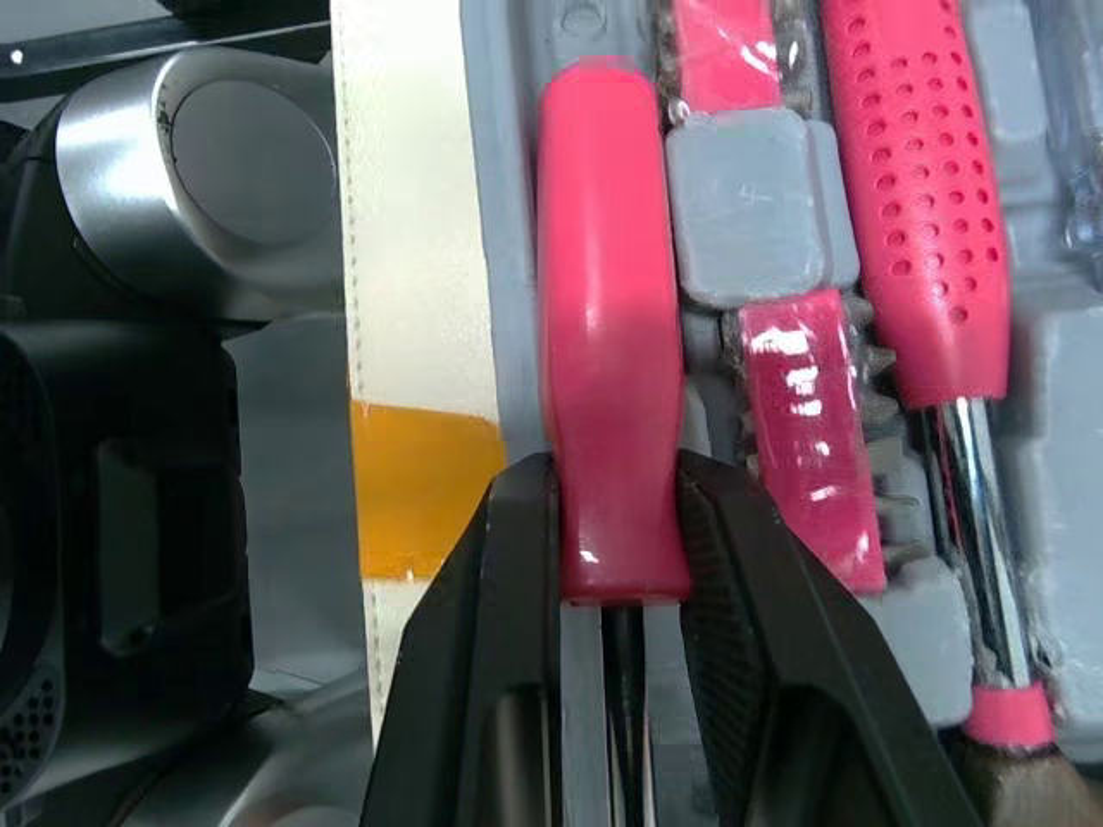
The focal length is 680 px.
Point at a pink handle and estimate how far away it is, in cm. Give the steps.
Position in the image: (595, 259)
Opposite edges: (542, 336), (680, 330)
Apparent span = sqrt((680 - 542)^2 + (336 - 330)^2) = 138 px
Real span: about 2.0 cm
Distance = focal length * real span / apparent span = 680 * 2.0 / 138 = 9.9 cm
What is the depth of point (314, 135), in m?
0.23
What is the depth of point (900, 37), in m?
0.10
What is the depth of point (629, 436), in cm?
9.0
